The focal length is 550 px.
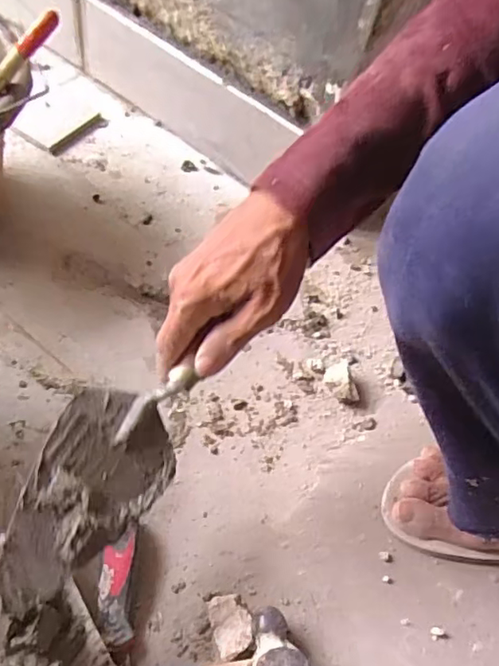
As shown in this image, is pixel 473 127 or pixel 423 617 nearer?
pixel 473 127

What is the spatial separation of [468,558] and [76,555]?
34.3cm

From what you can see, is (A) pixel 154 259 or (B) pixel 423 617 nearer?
(B) pixel 423 617

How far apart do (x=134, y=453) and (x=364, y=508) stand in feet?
0.762

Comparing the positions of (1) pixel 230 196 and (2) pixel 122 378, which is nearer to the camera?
(2) pixel 122 378

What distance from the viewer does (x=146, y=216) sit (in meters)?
0.656

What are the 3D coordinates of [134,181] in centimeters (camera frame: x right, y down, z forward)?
(-14.4, -17.7, 68.3)

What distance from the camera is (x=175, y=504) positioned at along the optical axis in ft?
1.545

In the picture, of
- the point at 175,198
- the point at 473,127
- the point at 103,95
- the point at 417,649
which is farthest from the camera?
the point at 103,95

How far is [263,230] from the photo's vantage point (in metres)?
0.354

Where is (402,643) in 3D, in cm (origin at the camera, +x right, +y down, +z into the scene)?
(12.4, 25.7, 43.8)

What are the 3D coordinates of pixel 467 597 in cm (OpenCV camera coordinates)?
(18.4, 22.9, 46.9)

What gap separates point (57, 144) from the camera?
691mm

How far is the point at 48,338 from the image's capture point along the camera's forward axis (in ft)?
1.784

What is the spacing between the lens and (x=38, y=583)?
1.061ft

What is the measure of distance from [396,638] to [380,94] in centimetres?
40.0

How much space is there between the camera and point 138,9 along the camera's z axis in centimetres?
68.8

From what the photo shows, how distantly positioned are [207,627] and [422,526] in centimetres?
20.6

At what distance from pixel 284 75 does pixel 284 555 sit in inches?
18.25

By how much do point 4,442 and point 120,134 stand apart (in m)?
0.431

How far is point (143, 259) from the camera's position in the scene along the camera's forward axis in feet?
2.038

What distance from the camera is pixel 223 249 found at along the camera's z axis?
35.6 cm

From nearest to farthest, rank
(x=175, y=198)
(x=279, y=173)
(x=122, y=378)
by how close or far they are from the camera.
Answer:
(x=279, y=173), (x=122, y=378), (x=175, y=198)
